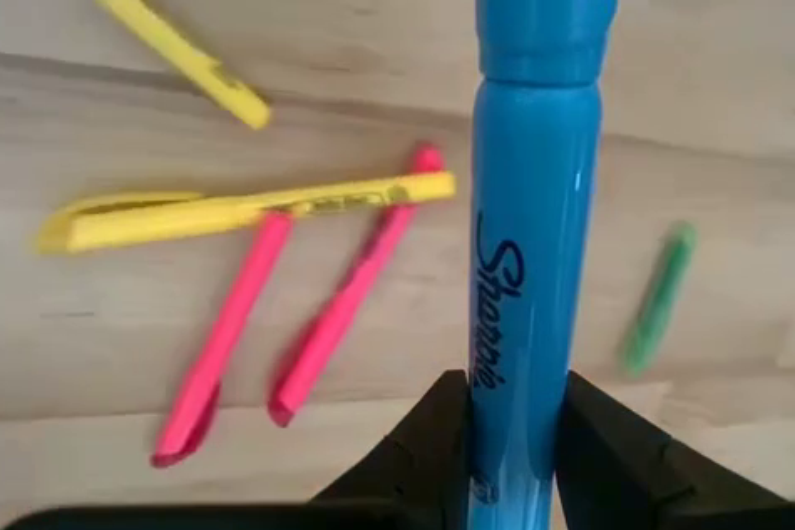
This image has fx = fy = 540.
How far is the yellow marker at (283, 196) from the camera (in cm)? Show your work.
Real size ≈ 13.5 cm
Edge pixels: (40, 230), (450, 174)
Size in pixels = √((450 - 40)² + (230 - 174)²) = 414 px
Distance = focal length · real size / size in pixels = 540 · 13.5 / 414 = 17.6 cm
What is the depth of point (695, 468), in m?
0.066
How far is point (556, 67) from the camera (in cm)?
6.3
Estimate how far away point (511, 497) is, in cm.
9.3
